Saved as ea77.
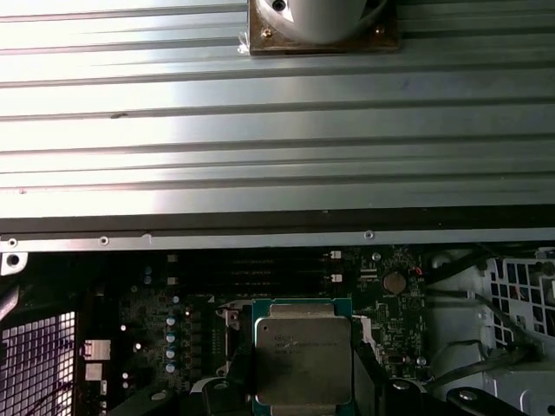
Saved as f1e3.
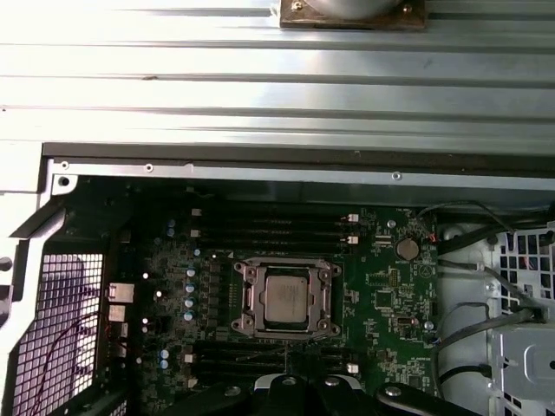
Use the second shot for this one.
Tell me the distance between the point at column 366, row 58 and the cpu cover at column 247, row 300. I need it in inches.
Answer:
It's about 11.3 inches.
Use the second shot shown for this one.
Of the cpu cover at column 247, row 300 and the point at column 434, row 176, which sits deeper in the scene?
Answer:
The cpu cover at column 247, row 300 is more distant.
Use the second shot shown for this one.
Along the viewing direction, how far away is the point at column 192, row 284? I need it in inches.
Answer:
Maybe 12.9 inches.
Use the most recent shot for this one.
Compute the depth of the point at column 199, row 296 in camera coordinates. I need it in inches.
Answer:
That's 13.1 inches.
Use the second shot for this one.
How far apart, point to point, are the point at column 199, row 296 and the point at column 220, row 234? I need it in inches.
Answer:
They're about 2.5 inches apart.
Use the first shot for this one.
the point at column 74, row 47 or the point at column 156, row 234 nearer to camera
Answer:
The point at column 156, row 234 is closest.
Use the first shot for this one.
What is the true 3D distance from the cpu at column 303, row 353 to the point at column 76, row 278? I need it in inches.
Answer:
Approximately 7.6 inches.
